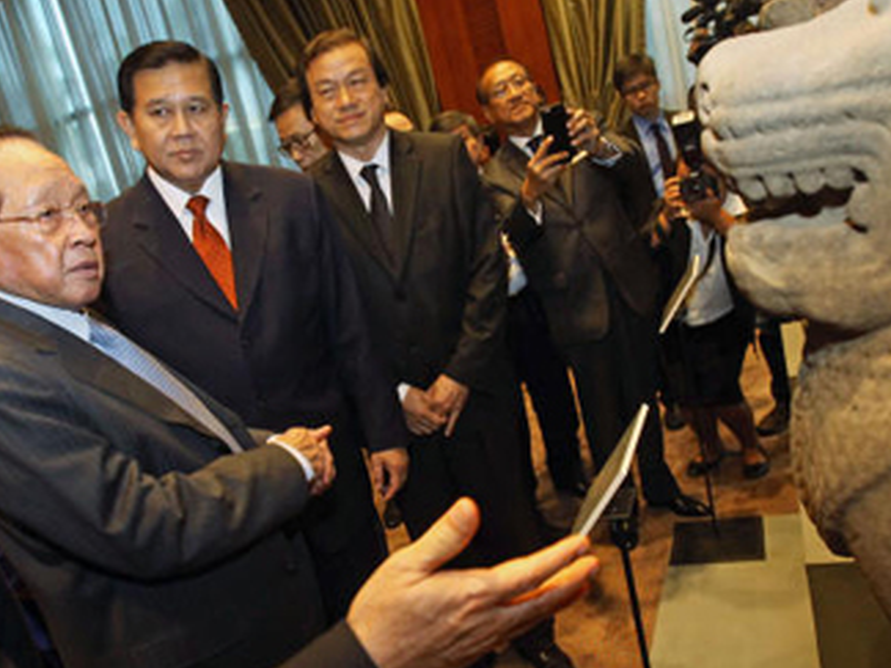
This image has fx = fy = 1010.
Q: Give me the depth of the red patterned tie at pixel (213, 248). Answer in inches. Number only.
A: 88.7
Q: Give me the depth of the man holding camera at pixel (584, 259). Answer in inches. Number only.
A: 118.5
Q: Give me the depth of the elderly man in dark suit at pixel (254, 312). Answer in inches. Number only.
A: 88.1
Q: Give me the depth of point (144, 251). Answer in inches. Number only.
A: 87.0
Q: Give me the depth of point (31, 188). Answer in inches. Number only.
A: 66.4
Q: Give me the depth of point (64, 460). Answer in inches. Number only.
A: 61.5
